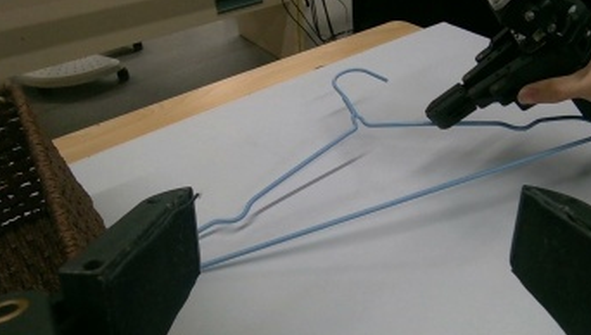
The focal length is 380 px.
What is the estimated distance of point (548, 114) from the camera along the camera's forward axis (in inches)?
16.94

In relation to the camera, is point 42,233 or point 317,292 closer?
point 317,292

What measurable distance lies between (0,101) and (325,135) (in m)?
0.29

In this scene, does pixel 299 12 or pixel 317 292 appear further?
pixel 299 12

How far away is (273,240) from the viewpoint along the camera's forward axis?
314mm

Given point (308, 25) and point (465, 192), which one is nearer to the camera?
point (465, 192)

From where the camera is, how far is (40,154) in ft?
0.72

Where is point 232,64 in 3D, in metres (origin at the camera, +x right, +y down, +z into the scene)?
(-0.308, -0.506, 1.892)

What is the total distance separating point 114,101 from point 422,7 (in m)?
1.31

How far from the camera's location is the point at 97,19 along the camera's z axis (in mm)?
1278

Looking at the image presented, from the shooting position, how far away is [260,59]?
1922mm

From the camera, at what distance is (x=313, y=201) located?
34.8 cm

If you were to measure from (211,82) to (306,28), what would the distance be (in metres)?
0.50

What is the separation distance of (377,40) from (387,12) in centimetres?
65.5

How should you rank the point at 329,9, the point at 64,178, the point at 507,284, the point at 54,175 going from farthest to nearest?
the point at 329,9 → the point at 507,284 → the point at 64,178 → the point at 54,175

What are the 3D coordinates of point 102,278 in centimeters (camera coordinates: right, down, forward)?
(-3.0, 1.8, 6.0)

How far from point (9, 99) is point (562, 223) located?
35.1 cm

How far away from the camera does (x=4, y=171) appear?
316 millimetres

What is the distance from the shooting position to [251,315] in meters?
0.27

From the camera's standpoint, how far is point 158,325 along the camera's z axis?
0.248ft

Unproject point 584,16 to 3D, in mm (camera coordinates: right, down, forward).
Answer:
(207, -108, 259)

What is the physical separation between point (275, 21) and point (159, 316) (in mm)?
1884

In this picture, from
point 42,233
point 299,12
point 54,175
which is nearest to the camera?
point 54,175
